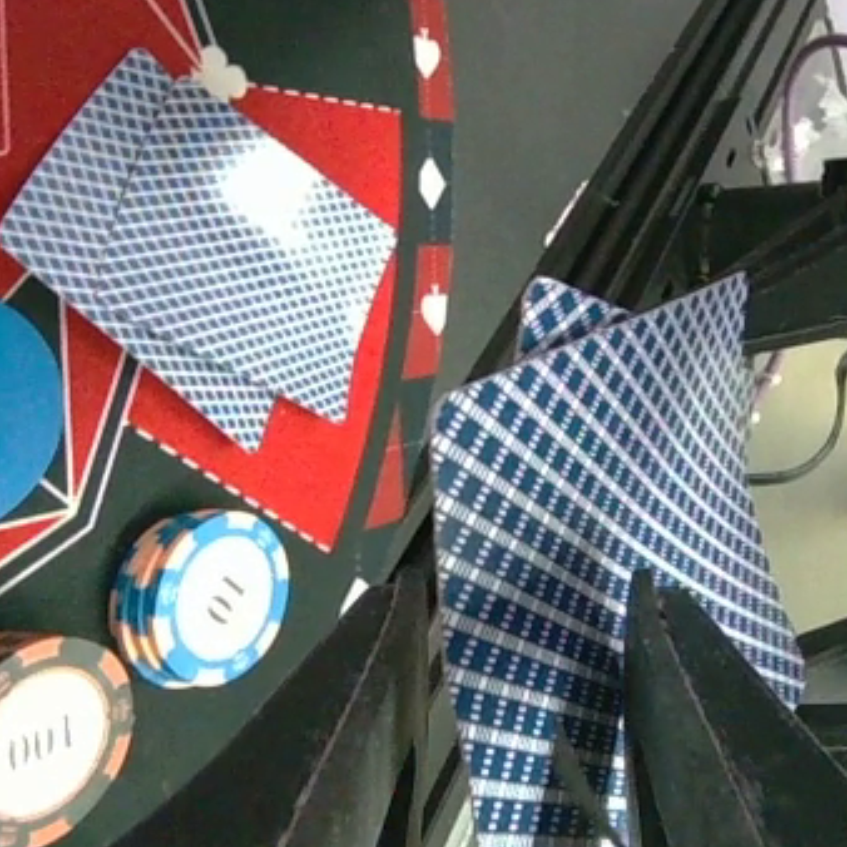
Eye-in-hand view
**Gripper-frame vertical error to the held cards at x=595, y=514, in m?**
up by 0.005 m

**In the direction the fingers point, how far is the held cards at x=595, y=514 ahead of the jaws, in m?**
roughly 0.012 m

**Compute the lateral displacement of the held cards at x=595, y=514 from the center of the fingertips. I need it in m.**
right by 0.007 m

